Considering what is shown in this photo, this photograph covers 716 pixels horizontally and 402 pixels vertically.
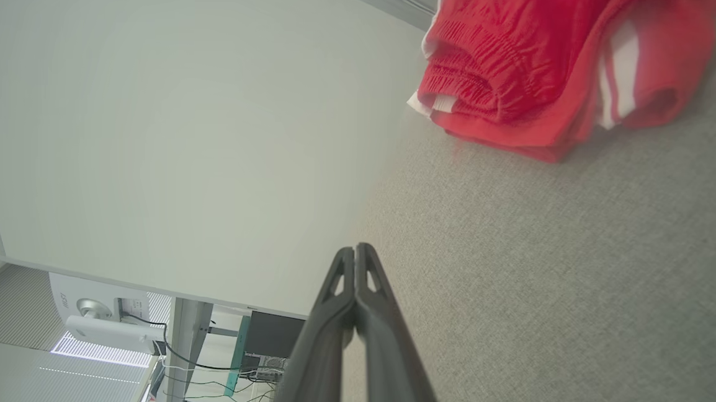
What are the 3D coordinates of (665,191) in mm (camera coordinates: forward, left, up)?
(129, -132, 4)

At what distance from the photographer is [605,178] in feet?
0.507

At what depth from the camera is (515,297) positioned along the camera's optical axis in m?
0.184

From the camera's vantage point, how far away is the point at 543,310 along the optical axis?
0.548 ft

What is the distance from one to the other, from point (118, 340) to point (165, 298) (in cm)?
28.5

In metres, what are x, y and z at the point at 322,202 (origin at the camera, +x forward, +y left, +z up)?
(0.883, 0.105, -0.004)

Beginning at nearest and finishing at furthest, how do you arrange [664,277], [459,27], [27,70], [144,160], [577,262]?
[664,277] < [577,262] < [459,27] < [27,70] < [144,160]

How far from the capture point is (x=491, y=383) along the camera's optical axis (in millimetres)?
185

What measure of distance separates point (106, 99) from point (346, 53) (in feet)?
1.797

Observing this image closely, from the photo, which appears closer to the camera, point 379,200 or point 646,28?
point 646,28

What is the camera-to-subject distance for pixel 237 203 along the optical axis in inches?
33.71

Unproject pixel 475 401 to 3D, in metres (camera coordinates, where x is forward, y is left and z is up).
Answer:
(0.193, -0.079, -0.134)

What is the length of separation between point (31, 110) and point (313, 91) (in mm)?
604

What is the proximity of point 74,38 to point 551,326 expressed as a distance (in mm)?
885

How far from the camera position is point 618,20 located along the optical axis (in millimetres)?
143

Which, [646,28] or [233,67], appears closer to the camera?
[646,28]

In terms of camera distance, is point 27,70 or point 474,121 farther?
point 27,70

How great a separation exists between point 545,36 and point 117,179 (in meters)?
0.936

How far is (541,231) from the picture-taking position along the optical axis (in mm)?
179

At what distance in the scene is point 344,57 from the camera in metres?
0.730

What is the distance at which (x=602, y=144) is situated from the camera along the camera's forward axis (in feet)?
0.526

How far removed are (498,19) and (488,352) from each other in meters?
0.201

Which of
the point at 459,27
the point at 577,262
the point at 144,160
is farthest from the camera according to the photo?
the point at 144,160
